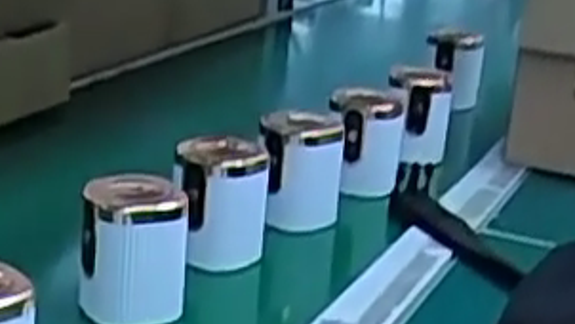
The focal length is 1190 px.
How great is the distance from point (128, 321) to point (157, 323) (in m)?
0.017

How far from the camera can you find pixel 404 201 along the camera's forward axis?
0.871 metres

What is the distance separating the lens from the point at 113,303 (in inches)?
25.32

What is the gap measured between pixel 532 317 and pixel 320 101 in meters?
1.313

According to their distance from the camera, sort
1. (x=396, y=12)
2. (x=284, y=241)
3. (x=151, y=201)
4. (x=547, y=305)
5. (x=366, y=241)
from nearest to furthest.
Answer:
1. (x=547, y=305)
2. (x=151, y=201)
3. (x=284, y=241)
4. (x=366, y=241)
5. (x=396, y=12)

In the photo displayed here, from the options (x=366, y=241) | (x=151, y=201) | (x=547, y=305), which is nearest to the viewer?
(x=547, y=305)

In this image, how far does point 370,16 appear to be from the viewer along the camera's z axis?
2.118 m

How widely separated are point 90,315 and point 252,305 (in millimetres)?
149

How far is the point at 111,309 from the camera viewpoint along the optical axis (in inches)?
25.32

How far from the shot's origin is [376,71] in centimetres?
222.1

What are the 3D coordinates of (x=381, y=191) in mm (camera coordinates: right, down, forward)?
(73, 23, 923)

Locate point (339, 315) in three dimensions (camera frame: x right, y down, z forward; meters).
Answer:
(0.030, 0.088, 0.683)

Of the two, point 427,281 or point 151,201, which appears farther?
point 427,281

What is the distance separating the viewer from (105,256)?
63.3 centimetres

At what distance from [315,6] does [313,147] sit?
1.018 metres

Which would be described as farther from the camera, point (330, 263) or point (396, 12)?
point (396, 12)

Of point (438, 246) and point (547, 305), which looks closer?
point (547, 305)

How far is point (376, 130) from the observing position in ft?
2.970

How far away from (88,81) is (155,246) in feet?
1.766

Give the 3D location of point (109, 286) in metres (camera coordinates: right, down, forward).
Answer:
(-0.096, 0.067, 0.639)

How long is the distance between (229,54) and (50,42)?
0.480 metres

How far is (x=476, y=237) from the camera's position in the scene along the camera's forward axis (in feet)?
2.821

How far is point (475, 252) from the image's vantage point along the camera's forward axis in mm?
831
